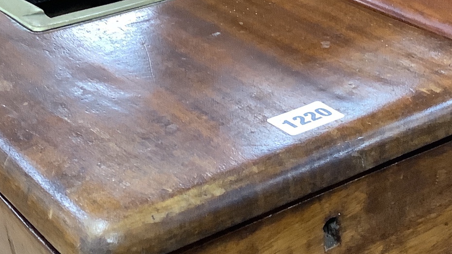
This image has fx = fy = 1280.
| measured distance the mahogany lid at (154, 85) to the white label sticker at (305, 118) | 9 cm. |
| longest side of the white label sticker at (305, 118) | 3 cm. |
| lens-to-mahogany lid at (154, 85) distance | 67 cm. |
